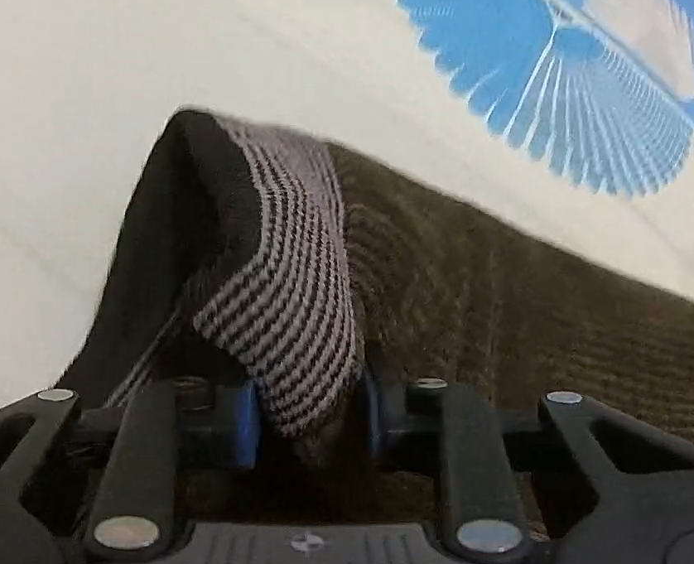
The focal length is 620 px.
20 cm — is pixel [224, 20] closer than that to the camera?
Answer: No
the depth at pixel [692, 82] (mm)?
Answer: ~462 mm
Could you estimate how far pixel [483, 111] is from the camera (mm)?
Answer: ~326 mm
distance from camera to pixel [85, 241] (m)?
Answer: ~0.214 m
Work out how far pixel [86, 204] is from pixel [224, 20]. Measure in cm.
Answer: ~11.5 cm
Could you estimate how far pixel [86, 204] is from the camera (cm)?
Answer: ~21.8 cm
